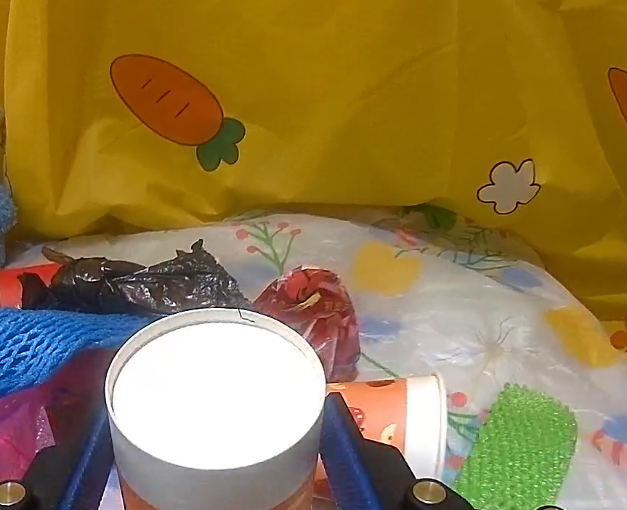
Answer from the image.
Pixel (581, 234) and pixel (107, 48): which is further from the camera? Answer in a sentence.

Between pixel (581, 234) and pixel (107, 48), the one lying at greater depth is pixel (581, 234).

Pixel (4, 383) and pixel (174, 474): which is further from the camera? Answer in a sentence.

Between pixel (4, 383) and pixel (174, 474), the one lying at greater depth is pixel (4, 383).

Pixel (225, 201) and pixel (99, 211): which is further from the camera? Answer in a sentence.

Between pixel (225, 201) and pixel (99, 211), the one lying at greater depth is pixel (225, 201).

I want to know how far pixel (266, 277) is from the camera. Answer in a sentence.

Pixel (266, 277) appears at a camera distance of 39.2 cm.

